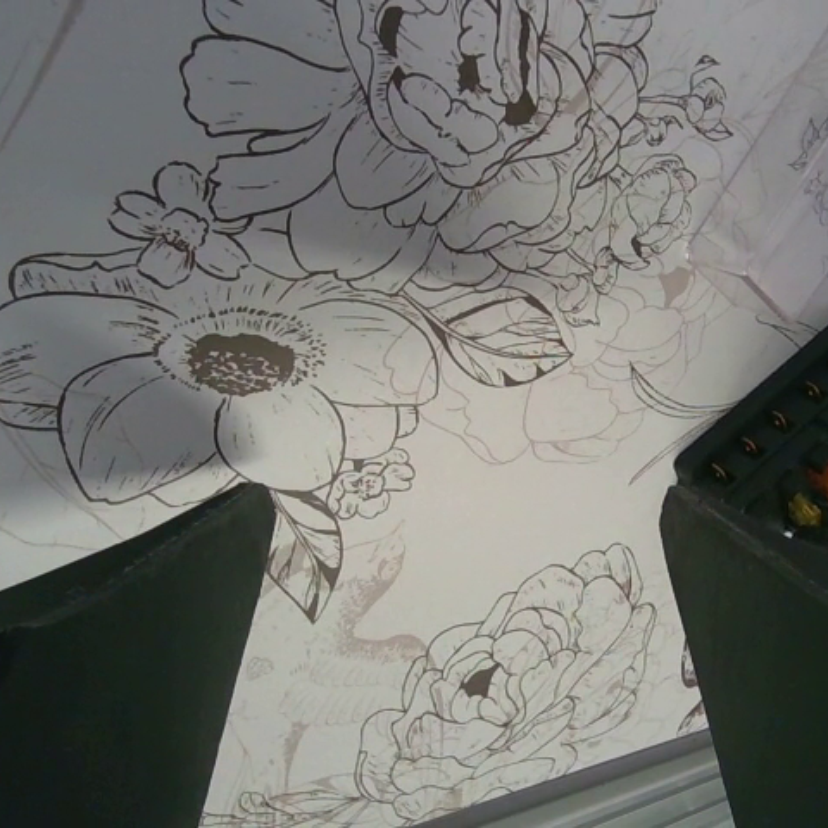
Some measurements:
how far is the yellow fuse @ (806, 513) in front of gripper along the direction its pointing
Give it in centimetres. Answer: 4.0
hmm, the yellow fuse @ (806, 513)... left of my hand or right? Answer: right
